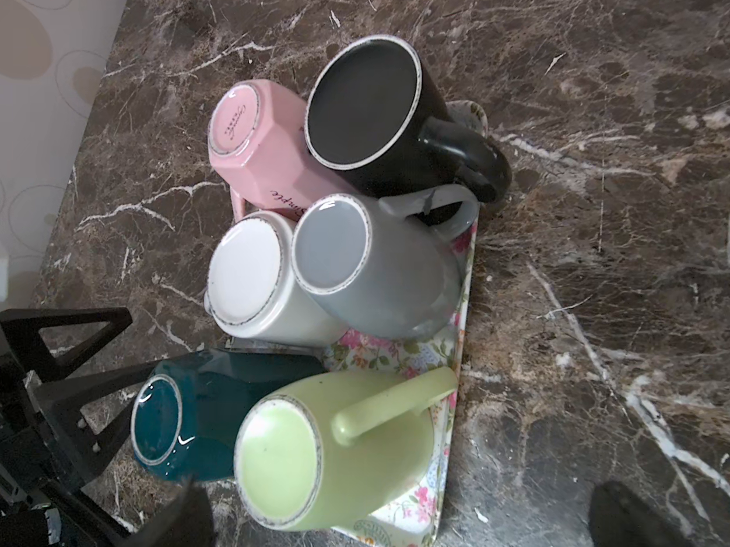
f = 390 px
Would 'it's to the left of the grey mug at pixel 375,264' be a correct hint for locating the teal mug at pixel 196,398 in this photo? Answer: yes
Reading the picture like a line of English text, which of the teal mug at pixel 196,398 or the green mug at pixel 332,449 would you reach last? Answer: the green mug
Using the usual image convention with the origin at the top-left corner, which has a greater row index: the green mug at pixel 332,449 or the black mug at pixel 383,133? Answer: the green mug
Which of the black mug at pixel 383,133 or the green mug at pixel 332,449 survives longer if the picture is cropped upward from its bottom? Answer: the black mug
